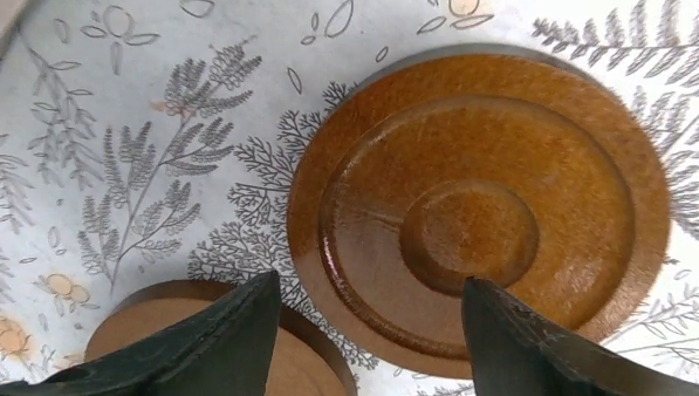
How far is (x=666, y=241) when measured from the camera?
0.450ft

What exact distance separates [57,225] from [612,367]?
18.0 centimetres

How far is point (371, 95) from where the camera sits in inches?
5.36

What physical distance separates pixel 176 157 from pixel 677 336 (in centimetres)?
17.6

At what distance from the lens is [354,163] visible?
0.480 ft

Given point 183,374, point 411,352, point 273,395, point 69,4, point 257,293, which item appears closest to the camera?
point 183,374

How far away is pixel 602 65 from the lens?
0.421 ft

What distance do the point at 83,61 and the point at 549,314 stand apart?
16.0 centimetres

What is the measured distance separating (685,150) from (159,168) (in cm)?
15.6

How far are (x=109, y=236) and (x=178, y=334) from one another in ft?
0.33

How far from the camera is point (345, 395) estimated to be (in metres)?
0.18

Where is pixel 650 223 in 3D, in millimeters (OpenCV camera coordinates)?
(84, 7, 135)

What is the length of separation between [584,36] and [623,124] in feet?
0.08

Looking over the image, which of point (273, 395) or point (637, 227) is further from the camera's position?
point (273, 395)

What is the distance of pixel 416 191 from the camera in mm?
147

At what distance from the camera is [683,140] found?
0.13 m

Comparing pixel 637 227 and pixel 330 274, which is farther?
pixel 330 274

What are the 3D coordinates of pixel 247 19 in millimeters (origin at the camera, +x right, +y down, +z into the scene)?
(-27, -48, 139)

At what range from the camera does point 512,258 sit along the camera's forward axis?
0.493 feet

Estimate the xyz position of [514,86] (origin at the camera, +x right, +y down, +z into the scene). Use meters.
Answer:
(0.042, -0.028, 0.127)

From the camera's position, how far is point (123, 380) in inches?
2.84

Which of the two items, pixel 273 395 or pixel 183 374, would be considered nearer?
pixel 183 374

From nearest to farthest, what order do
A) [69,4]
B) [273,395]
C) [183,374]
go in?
[183,374]
[69,4]
[273,395]
